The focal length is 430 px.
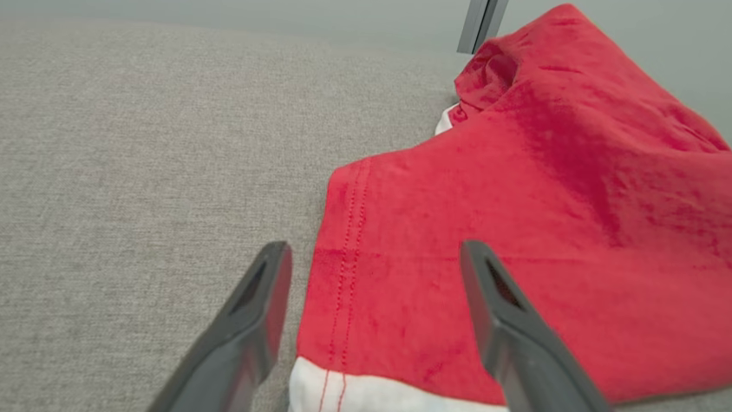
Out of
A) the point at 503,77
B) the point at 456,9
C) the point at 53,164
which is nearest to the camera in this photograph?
the point at 53,164

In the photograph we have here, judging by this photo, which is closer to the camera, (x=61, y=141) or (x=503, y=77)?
(x=61, y=141)

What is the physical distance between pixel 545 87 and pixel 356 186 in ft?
0.35

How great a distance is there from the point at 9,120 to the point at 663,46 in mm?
898

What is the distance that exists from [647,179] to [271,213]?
16.7cm

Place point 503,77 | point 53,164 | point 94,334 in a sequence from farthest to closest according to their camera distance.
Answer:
point 503,77
point 53,164
point 94,334

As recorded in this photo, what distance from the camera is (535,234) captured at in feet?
0.62

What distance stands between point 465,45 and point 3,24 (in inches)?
23.02

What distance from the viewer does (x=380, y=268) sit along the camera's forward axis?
6.63 inches

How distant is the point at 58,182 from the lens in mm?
194

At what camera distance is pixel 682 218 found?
18.2 cm

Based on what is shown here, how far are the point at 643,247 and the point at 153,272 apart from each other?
204 millimetres

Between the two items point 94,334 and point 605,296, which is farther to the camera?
point 605,296

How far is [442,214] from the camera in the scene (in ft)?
0.61

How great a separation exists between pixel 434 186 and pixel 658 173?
98 millimetres

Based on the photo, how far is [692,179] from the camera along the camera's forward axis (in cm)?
18.0

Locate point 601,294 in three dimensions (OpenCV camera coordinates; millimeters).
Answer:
(96, 36, 172)

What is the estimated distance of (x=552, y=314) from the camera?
16.6 cm

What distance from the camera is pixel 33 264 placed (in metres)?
0.16

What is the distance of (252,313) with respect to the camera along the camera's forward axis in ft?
0.27

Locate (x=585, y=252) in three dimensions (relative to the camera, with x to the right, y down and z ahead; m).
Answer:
(0.097, 0.021, 0.186)

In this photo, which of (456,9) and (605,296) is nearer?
(605,296)

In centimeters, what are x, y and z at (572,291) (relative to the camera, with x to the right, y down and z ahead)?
(8.4, 3.5, 17.2)
